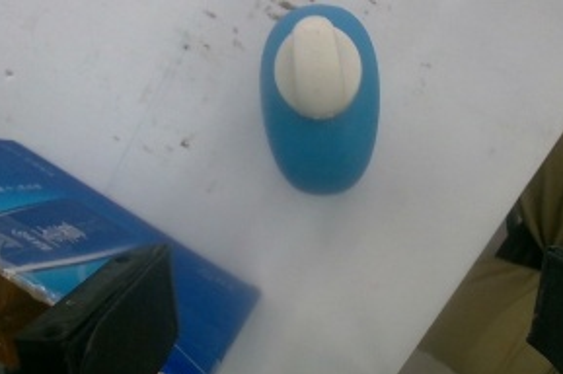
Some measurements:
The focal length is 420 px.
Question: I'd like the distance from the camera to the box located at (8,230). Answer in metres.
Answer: About 0.23 metres.

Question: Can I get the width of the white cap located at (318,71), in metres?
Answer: About 0.03 metres.

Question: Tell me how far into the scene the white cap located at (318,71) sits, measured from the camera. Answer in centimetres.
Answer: About 15 centimetres.

